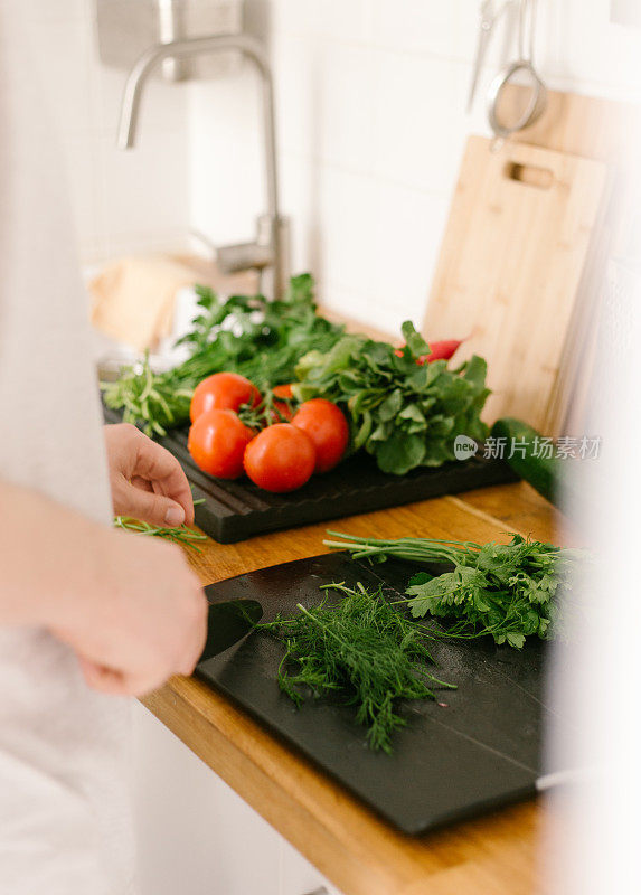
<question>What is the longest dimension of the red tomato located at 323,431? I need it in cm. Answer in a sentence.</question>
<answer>At full length, the red tomato located at 323,431 measures close to 7 cm.</answer>
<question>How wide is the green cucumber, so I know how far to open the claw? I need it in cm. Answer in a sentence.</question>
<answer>The physical width of the green cucumber comes out to 4 cm.</answer>
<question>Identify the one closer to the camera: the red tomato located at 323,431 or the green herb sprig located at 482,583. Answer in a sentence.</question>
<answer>For the red tomato located at 323,431 versus the green herb sprig located at 482,583, closer to the camera is the green herb sprig.</answer>
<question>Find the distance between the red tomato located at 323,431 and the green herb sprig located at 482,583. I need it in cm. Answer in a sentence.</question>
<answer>From the red tomato located at 323,431 to the green herb sprig located at 482,583 it is 28 cm.</answer>
